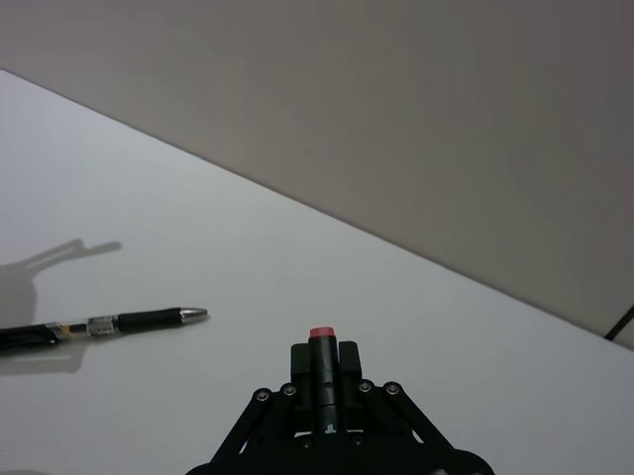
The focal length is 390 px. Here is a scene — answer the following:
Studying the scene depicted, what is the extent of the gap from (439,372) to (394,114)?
170 mm

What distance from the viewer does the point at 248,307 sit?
27.1 cm

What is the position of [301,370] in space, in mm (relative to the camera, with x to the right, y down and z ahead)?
(-5, 50, 148)

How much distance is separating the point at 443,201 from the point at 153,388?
0.22 m

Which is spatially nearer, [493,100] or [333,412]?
[333,412]

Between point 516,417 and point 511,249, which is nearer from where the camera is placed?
point 516,417

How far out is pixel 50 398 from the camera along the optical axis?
217 mm

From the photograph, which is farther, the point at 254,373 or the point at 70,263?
the point at 70,263

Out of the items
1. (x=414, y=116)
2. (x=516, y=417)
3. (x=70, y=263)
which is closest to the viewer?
(x=516, y=417)

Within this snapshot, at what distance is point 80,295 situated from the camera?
0.894ft

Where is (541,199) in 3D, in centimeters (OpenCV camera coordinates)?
(13.8, -2.4, 23.7)

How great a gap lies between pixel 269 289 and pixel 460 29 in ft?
0.67

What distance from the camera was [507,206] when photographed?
0.825ft

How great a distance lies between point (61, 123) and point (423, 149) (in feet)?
1.46

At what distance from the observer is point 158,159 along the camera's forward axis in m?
0.41

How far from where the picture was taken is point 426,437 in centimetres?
12.1

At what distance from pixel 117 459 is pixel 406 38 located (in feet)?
0.92

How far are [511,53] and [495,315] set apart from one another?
0.17 meters

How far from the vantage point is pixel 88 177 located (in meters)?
0.38

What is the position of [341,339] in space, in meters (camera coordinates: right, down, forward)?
(0.018, 0.068, 0.258)

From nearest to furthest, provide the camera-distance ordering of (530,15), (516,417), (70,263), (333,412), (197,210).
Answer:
(333,412), (530,15), (516,417), (70,263), (197,210)

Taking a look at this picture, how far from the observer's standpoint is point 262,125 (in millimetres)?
341

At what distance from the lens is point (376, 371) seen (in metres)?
0.24
